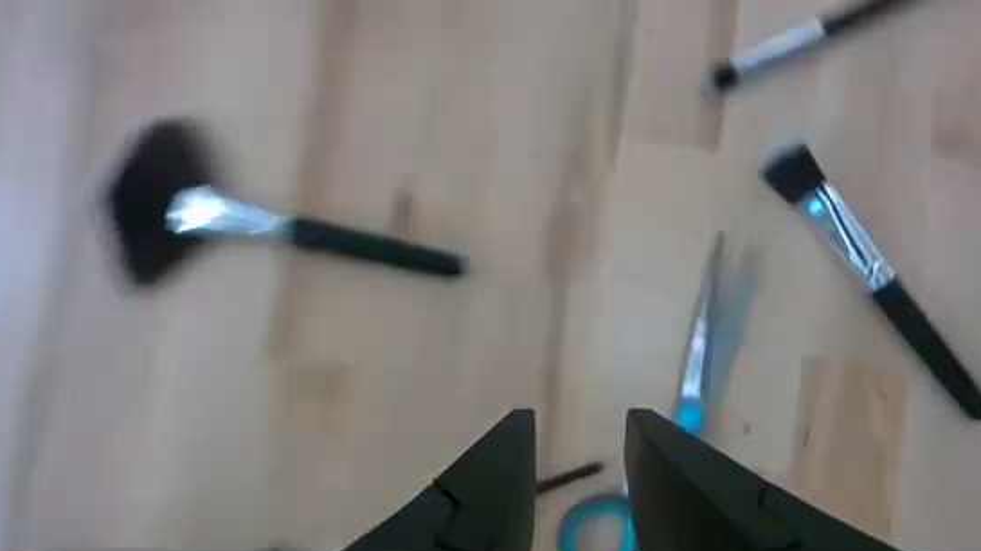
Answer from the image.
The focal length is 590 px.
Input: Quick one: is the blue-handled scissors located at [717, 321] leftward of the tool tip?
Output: No.
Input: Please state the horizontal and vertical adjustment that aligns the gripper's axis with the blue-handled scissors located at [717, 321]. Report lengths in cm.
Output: right by 6.5, then down by 2.3
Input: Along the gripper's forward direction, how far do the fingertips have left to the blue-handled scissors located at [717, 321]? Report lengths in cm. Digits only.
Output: 12.9
